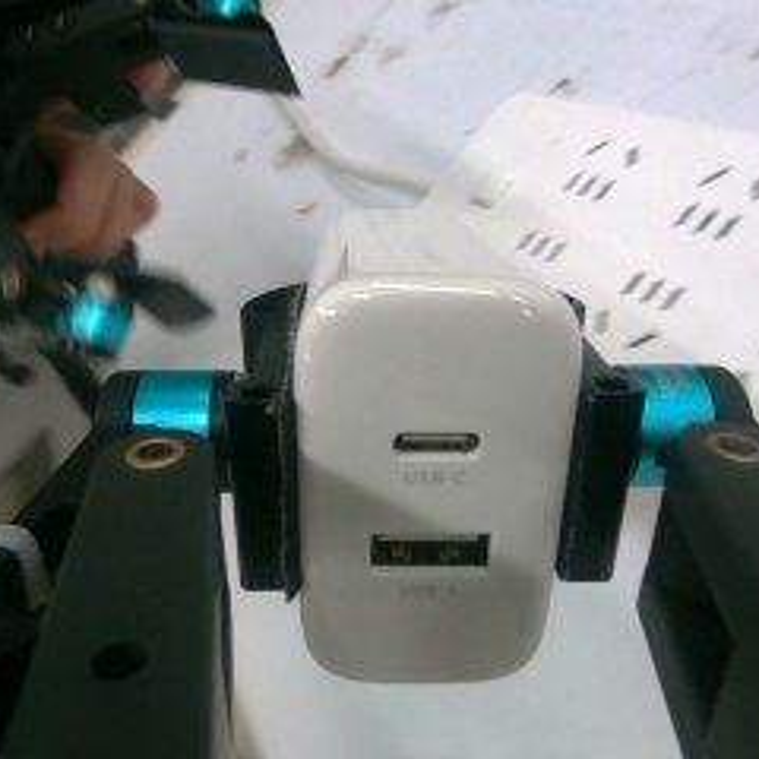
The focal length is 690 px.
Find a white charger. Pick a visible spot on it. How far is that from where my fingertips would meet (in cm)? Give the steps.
Where the fingertips would meet: at (404, 419), depth ≈ 11.2 cm
White charger: at (438, 339), depth ≈ 8.1 cm
Forward = object depth - fingertip depth = 8.1 - 11.2 = -3.1 cm
Right of the fingertips ≈ 0.1 cm
Down from the fingertips ≈ -1.1 cm
Total distance = sqrt(forward^2 + right^2 + down^2) = sqrt((-3.1)^2 + 0.1^2 + (-1.1)^2) = 3.3 cm
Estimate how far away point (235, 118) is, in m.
0.459
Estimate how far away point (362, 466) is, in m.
0.087
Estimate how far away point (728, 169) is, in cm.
19.6
